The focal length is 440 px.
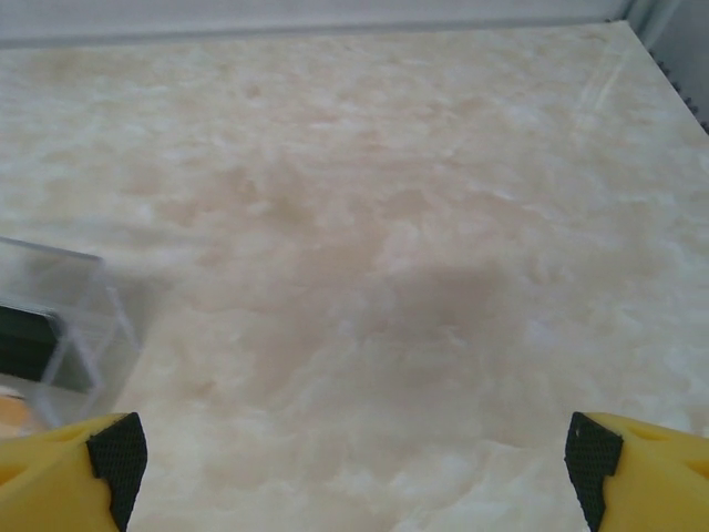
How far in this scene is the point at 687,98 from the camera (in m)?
0.394

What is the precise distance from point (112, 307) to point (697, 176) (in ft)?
1.386

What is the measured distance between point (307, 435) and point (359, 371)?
4.4cm

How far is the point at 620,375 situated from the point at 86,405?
29.6 centimetres

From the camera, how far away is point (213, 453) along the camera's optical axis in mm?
223

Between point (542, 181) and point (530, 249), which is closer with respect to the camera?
point (530, 249)

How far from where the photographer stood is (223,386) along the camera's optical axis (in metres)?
0.242

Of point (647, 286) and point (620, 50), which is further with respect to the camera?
point (620, 50)

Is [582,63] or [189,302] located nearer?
[189,302]

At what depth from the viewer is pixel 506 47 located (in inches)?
16.30

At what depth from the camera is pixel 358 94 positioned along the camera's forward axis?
37.5 cm

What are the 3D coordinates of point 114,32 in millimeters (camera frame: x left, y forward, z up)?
(241, 433, 239)

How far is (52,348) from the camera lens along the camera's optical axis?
19.9 centimetres

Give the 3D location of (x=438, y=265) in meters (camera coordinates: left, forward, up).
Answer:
(-0.054, 0.284, 0.003)

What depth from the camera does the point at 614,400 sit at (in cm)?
23.7

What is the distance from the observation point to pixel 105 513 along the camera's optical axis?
80 mm

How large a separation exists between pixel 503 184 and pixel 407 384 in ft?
0.555

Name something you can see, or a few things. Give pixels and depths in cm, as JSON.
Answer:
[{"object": "box", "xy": [67, 334], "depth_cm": 20.0}]
